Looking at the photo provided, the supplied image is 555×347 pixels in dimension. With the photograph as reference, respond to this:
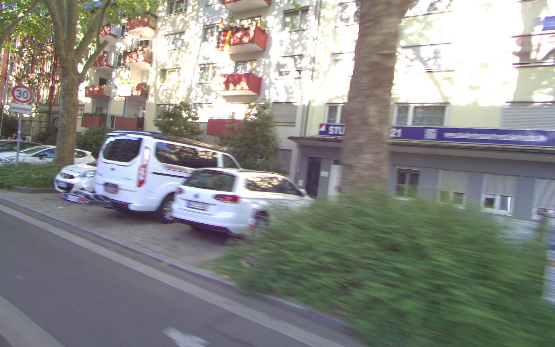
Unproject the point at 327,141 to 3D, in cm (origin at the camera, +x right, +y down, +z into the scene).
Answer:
(253, -154, 1583)

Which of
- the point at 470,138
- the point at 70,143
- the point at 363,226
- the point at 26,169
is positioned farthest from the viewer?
the point at 470,138

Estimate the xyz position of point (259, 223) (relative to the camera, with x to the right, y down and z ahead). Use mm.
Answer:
(-368, 999, 6395)

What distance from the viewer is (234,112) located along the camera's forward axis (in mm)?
21394

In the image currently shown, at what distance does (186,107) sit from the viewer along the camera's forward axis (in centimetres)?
2065

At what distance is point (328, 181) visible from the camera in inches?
681

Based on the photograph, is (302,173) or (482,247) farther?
(302,173)

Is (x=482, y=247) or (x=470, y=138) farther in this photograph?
(x=470, y=138)

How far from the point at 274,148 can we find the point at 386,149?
1210 cm

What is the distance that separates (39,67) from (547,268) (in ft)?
155

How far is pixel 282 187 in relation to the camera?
742 cm

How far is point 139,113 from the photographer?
2841cm

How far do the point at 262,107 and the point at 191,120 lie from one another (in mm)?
7761

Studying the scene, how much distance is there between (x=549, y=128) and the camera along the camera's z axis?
42.2ft

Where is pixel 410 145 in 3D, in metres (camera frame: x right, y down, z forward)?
(5.84, -1.18, 13.73)

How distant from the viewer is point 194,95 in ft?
76.3

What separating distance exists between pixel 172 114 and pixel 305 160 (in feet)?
30.6

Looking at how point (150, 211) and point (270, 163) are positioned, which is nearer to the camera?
point (150, 211)

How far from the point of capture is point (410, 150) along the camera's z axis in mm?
14537

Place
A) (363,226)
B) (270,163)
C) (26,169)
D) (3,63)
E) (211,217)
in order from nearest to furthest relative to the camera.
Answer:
(363,226), (211,217), (26,169), (270,163), (3,63)

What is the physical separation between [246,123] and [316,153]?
4.27m

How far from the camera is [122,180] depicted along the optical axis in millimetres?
6932

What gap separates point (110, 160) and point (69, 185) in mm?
2407
